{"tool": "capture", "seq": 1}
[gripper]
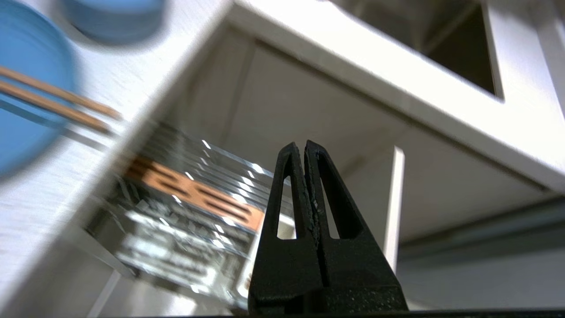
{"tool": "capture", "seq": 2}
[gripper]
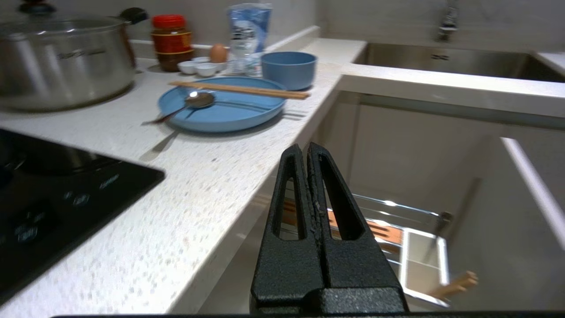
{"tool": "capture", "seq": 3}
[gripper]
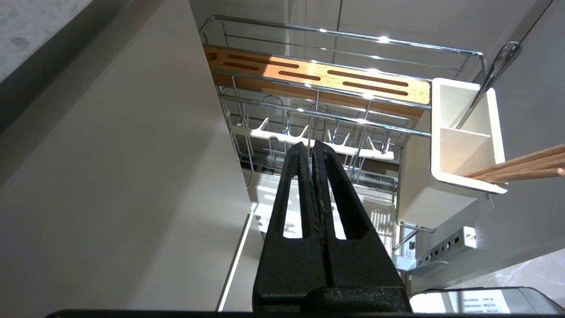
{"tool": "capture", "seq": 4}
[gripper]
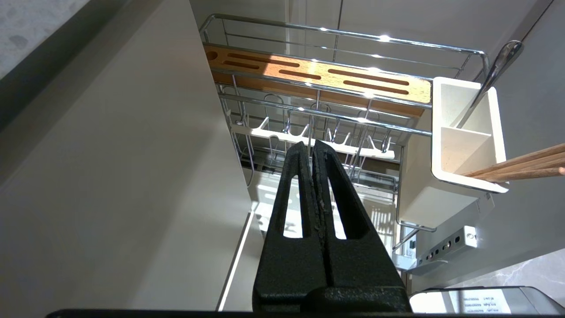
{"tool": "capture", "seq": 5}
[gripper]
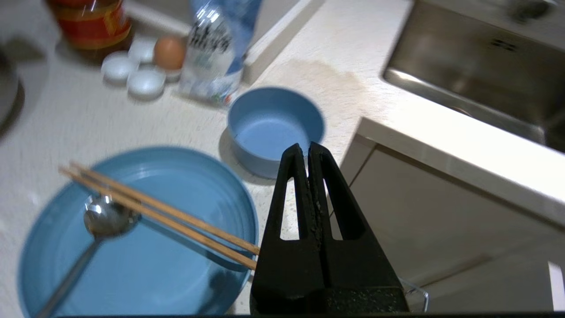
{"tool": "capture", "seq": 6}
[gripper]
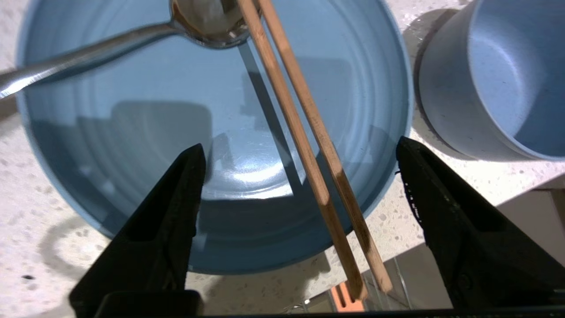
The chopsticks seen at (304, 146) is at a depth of 0.150 metres.
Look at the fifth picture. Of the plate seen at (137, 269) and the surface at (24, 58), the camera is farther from the surface at (24, 58).
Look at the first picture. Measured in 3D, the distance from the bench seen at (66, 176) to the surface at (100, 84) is 0.111 metres.
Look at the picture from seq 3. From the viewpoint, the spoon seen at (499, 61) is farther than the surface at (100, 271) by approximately 0.218 metres.
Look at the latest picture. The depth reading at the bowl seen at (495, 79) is 0.221 metres.
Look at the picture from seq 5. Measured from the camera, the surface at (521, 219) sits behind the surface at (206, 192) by 0.143 metres.
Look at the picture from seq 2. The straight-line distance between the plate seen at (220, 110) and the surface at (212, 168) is 0.166 metres.
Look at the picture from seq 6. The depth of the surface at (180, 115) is 0.176 metres.
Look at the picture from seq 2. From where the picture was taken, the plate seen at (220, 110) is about 0.482 metres away.
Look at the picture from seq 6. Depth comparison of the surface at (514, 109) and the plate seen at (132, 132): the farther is the surface at (514, 109).
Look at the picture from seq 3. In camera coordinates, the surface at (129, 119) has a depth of 0.148 metres.
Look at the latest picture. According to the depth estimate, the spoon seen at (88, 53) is 0.153 metres from the camera.
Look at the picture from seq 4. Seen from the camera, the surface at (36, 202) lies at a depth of 0.106 metres.
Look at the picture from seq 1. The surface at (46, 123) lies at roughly 0.257 metres from the camera.
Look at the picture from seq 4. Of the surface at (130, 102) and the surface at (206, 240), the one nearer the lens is the surface at (130, 102).
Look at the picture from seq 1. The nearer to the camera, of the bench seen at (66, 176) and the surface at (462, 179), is the bench seen at (66, 176).
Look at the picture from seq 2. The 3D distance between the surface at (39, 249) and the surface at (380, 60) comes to 1.145 metres.
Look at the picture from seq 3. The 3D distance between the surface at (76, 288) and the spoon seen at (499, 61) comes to 0.485 metres.
